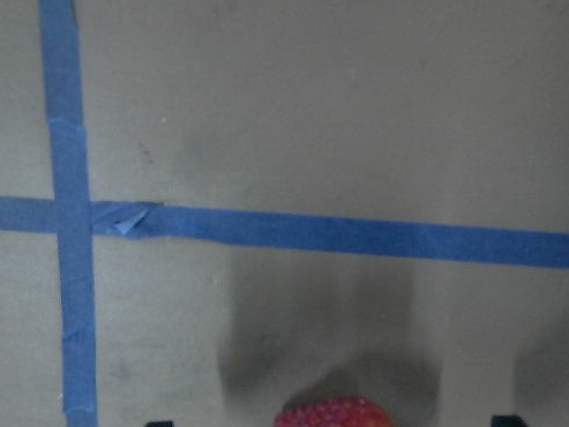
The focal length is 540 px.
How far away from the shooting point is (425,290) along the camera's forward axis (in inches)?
5.84

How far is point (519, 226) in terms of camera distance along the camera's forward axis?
14.3cm

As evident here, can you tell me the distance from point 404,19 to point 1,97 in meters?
0.106

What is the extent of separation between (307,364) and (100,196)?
0.076 metres

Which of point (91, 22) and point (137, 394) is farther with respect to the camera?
point (137, 394)

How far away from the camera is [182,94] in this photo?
0.141 meters

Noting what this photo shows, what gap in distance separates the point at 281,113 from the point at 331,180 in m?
0.022

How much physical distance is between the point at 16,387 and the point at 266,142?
0.109 meters

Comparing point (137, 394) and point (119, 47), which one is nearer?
point (119, 47)

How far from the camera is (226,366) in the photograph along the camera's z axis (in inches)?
6.21

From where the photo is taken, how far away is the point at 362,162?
142 millimetres

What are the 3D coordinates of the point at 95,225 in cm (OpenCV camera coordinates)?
(-5.3, 0.3, 15.0)

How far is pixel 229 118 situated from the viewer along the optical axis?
14.1 cm

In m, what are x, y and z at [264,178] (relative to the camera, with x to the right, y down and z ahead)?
(-0.005, -0.009, 0.144)

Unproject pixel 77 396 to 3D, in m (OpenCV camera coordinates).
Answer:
(-0.064, 0.056, 0.163)

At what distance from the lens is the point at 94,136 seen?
145 millimetres

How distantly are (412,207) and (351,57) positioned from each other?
0.138 ft

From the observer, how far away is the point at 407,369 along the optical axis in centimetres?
15.4

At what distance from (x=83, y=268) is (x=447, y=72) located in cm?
11.2

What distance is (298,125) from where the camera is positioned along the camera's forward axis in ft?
0.461
